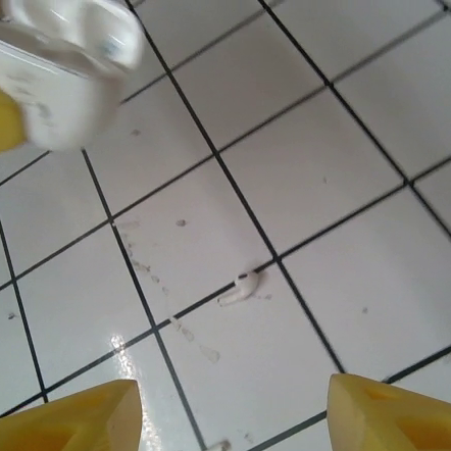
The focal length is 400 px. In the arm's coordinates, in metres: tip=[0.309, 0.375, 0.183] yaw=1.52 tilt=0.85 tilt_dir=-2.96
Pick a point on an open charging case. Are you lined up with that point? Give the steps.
Open charging case: at (50, 66)
Where the gripper would land, going straight down: (302, 398)
Offset right in the picture: about -0.046 m
Offset up in the picture: about 0.091 m
Picture right, in the arm's axes = (cos(yaw), sin(yaw)) = (cos(1.52), sin(1.52)) = (0.051, 0.999)
Picture up, in the arm's axes = (-sin(yaw), cos(yaw)) = (-0.999, 0.051)
Move = offset right * picture right + offset up * picture up = -0.046 * (0.051, 0.999) + 0.091 * (-0.999, 0.051) = (-0.093, -0.041) m
New position = tip + move = (0.309, 0.375) + (-0.093, -0.041) = (0.216, 0.334) m
Length of the move = sqrt((-0.093)^2 + (-0.041)^2) = 0.102 m
Lined up (within 0.02 m)? 0.102 >= 0.02, so no
